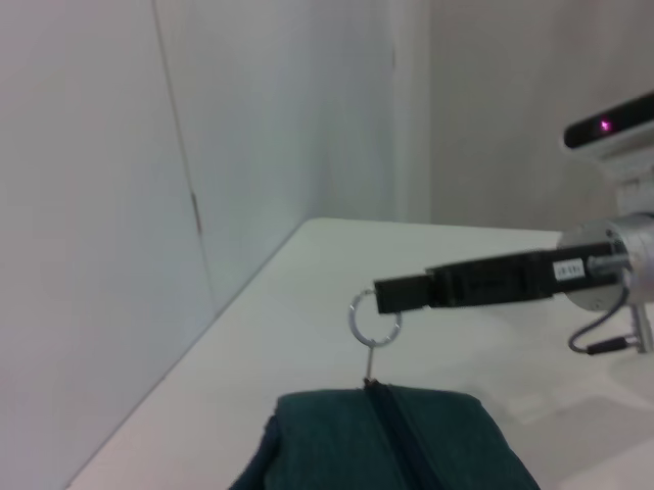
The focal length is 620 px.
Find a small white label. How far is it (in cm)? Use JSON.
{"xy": [568, 270], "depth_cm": 36.8}
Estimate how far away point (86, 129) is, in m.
0.445
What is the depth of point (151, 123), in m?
0.510
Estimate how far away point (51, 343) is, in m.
0.436
